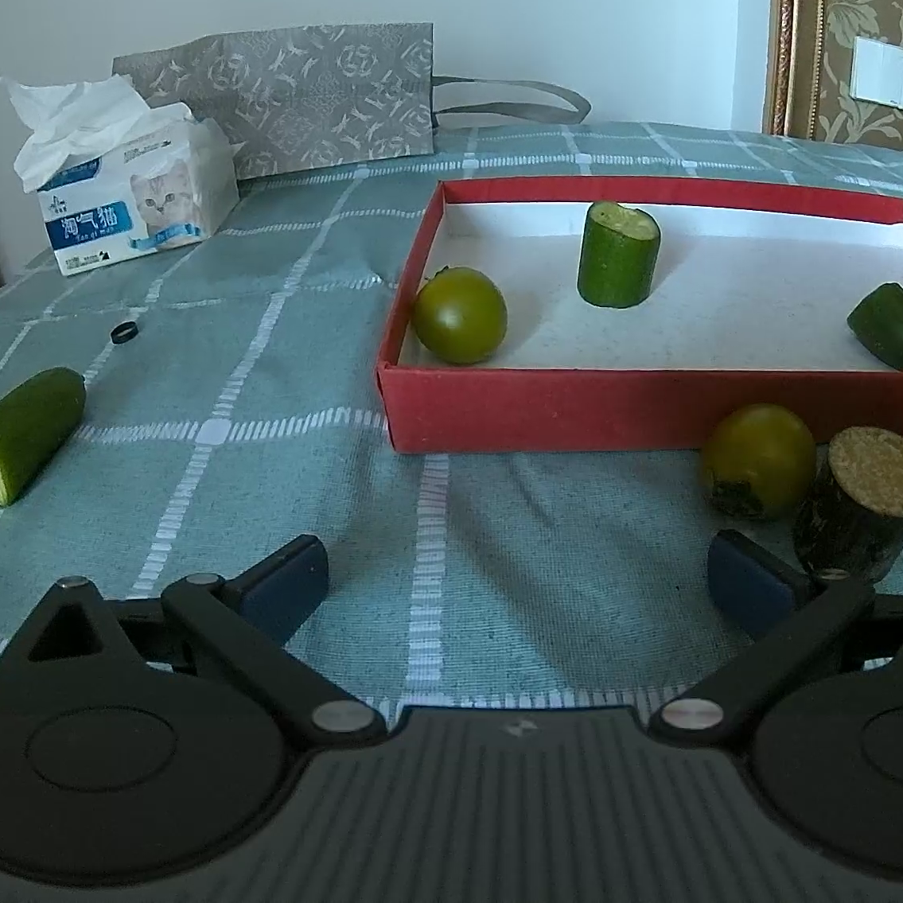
If the photo is rotated 180 degrees, on which side of the upright cucumber stub does the green tomato at pixel column 460, row 314 appear, right or left?

right

If the image is rotated 180 degrees, which side of the upright cucumber stub does the green tomato at pixel column 460, row 314 end up on: left or right?

right

